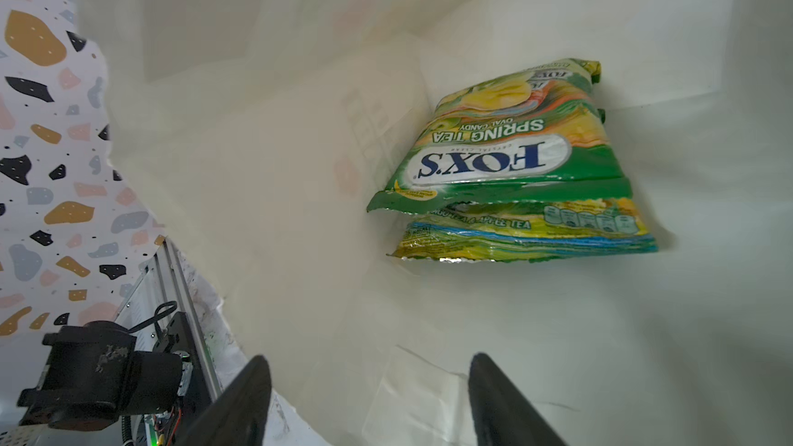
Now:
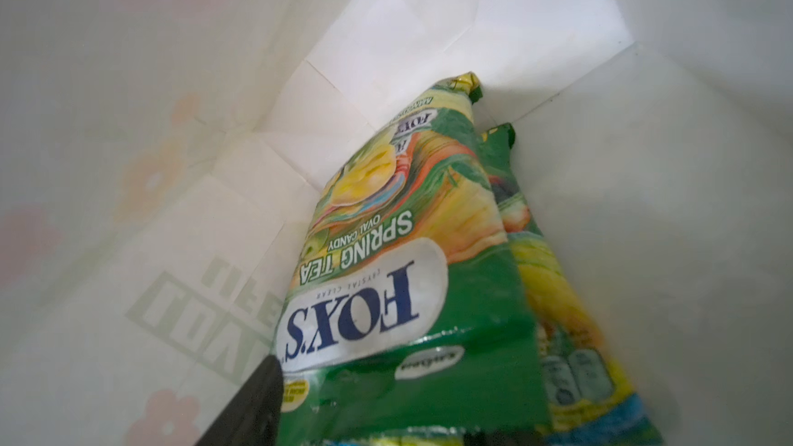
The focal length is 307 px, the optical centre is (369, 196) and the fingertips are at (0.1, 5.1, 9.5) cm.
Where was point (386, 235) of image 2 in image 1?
[519, 129]
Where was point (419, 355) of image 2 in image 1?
[542, 180]
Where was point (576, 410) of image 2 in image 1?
[613, 234]
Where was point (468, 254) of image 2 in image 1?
[587, 145]
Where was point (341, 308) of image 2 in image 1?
[474, 157]
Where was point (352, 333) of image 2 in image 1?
[485, 169]
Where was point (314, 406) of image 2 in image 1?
[446, 197]
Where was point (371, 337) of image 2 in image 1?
[501, 172]
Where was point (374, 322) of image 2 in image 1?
[504, 167]
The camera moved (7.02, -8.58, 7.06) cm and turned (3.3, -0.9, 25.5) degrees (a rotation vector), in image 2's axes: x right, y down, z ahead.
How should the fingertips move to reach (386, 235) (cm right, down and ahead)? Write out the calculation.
In image 1: (519, 129)
Lens distortion: small
Corrected for the turn = (519, 129) rotated by (-3.3, 0.9, -25.5) degrees = (483, 88)
Parallax in y = 88 - 235 = -147 px
Pixels from centre = 88 - 196 = -108 px
Depth = (focal length * move down - pixels from centre * move ahead) / parallax = (307 * (-8.58) - (-108) * 7.06) / (-147) = (-2634.06 - (-762.48)) / (-147) = -1871.58 / (-147) = 12.7 cm
Right of the camera = (x - centre x) * depth / focal length = (386 - 369) * 12.7 / 307 = 0.7 cm
Down from the camera = (y - centre y) * depth / focal length = (235 - 196) * 12.7 / 307 = 1.6 cm
Offset = (right, down, depth) - fingertips = (0.7, 1.6, 12.7) - (0.1, 5.1, 9.5) = (0.6, -3.5, 3.2) cm
Between the fingers? no
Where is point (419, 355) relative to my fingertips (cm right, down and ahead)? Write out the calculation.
In image 1: (542, 180)
Lens distortion: small
Corrected for the turn = (542, 180) rotated by (-3.3, 0.9, -25.5) degrees = (527, 123)
Parallax in y = 123 - 355 = -232 px
Pixels from centre = 123 - 196 = -73 px
Depth = (focal length * move down - pixels from centre * move ahead) / parallax = (307 * (-8.58) - (-73) * 7.06) / (-232) = (-2634.06 - (-515.38)) / (-232) = -2118.68 / (-232) = 9.1 cm
Right of the camera ~ 1.5 cm
Down from the camera ~ 4.4 cm
Offset = (right, down, depth) - fingertips = (1.5, 4.4, 9.1) - (0.1, 5.1, 9.5) = (1.4, -0.7, -0.4) cm
Between the fingers? yes
